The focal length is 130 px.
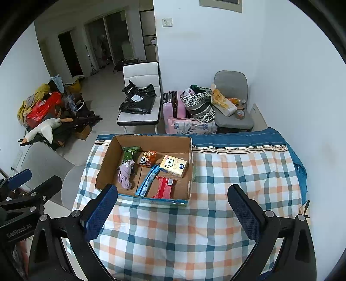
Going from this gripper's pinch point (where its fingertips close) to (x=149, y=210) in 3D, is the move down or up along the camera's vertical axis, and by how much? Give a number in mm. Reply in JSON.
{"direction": "down", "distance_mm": 193}

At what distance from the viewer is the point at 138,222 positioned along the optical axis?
41.5cm

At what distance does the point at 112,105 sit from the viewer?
84.70 inches

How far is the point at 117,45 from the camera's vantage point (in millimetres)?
3095

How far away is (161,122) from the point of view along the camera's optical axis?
1531mm

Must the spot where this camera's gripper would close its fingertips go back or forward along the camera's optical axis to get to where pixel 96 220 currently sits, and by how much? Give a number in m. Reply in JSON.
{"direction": "back", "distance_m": 0.060}

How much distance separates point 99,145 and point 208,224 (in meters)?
0.65

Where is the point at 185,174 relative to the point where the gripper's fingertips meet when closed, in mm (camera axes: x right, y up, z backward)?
(53, -75, -403)

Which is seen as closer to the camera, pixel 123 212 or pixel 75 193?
pixel 123 212

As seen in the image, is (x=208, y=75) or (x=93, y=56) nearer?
(x=208, y=75)

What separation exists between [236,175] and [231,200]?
18.83 inches

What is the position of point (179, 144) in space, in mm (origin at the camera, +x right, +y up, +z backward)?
(31, 10, -554)

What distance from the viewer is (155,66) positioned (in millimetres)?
1151

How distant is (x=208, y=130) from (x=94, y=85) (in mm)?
3239

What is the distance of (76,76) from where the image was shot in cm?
268.2

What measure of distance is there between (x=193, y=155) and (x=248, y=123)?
87.1 centimetres

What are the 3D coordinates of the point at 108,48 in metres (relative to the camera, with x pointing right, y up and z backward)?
(-2.301, 3.585, -3.419)

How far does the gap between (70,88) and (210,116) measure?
3.53 metres

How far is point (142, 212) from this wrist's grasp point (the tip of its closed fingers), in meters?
0.38

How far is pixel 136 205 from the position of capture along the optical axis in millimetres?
444

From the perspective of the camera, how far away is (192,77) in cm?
124.0

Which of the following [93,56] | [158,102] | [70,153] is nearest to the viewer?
[158,102]

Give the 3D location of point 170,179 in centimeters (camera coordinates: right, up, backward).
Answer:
(-0.8, -12.4, -49.8)

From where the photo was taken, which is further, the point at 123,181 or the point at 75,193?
the point at 75,193

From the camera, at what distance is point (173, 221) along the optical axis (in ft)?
1.38

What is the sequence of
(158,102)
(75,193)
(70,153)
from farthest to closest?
(70,153) → (158,102) → (75,193)

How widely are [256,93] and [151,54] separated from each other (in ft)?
11.34
